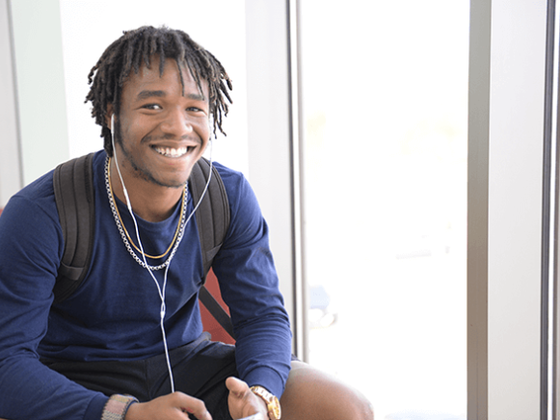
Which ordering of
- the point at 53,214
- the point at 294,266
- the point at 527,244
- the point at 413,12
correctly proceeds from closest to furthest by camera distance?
the point at 53,214 → the point at 527,244 → the point at 413,12 → the point at 294,266

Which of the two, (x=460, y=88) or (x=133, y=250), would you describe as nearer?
(x=133, y=250)

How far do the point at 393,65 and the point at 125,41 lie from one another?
2.90 feet

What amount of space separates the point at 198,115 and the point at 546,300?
2.98ft

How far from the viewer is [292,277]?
198 cm

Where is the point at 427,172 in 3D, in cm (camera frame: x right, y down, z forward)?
(45, -11, 161)

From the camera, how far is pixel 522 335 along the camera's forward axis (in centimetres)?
128

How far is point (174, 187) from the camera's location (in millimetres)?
1084

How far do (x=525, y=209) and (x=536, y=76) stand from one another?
0.99ft

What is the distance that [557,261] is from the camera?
123 centimetres

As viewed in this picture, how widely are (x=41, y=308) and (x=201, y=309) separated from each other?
0.53m

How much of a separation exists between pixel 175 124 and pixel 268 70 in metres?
0.95

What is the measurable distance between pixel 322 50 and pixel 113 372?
4.28ft

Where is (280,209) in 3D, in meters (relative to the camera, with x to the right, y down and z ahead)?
(0.00, 0.00, 1.96)

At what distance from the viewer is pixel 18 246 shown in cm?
94

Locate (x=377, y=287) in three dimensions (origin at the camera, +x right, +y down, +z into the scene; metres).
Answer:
(0.34, 0.27, 1.88)

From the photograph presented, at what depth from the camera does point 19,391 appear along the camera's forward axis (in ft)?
2.96

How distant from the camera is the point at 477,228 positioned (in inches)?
50.6

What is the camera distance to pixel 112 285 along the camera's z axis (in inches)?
41.4

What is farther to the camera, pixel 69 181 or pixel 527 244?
pixel 527 244

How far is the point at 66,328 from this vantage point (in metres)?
1.08

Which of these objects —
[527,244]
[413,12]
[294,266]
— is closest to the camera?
[527,244]

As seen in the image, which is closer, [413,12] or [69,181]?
[69,181]
